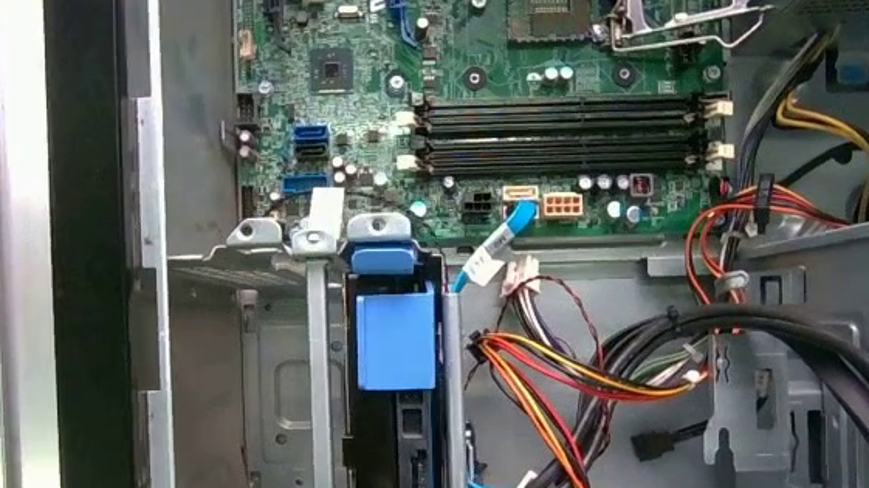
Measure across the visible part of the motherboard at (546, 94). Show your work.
Actual span ≈ 23.3 cm
Endpoints: (237, 94), (722, 94)
Span in the image = 722 - 237 = 485 px
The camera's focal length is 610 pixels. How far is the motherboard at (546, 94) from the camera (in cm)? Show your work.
Depth = focal length * actual span / span in the image = 610 * 23.3 / 485 = 29.3 cm
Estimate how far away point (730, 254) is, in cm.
28.5
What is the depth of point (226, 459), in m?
0.278
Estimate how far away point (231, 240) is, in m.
0.167
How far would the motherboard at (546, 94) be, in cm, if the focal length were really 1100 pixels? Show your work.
Depth = focal length * actual span / span in the image = 1100 * 23.3 / 485 = 52.8 cm
